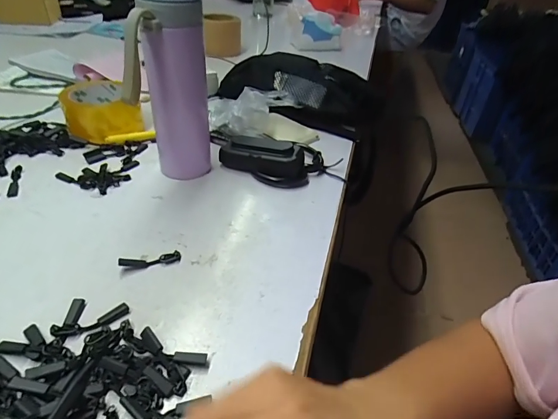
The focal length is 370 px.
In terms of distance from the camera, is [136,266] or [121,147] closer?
[136,266]

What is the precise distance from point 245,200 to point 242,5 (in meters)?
1.31

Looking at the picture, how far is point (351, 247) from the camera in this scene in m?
0.68

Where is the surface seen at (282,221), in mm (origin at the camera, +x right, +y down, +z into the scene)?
(4, 13, 409)

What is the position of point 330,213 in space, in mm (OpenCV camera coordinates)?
(60, 5, 427)

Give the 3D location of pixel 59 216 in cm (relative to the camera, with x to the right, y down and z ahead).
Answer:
(-23.2, 0.7, 38.6)

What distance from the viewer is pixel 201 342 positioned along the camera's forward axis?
0.28 meters

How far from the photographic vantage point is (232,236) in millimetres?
379

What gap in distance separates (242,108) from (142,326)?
0.34 metres

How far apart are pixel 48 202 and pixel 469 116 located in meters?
2.60

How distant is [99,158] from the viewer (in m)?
0.48

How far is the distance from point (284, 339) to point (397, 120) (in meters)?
0.45

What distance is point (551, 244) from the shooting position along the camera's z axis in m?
1.44

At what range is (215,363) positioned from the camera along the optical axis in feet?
0.89

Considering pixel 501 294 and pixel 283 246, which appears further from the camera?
pixel 501 294

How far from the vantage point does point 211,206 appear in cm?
42.0

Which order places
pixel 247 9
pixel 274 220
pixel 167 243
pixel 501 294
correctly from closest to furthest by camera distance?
pixel 167 243 → pixel 274 220 → pixel 247 9 → pixel 501 294

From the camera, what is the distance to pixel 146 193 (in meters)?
0.42

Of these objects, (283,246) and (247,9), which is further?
(247,9)

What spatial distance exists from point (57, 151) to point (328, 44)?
0.76m

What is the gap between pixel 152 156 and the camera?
1.596 ft

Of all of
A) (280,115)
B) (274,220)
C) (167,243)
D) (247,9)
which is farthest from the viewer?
(247,9)

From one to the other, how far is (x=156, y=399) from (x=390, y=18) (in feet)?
6.39
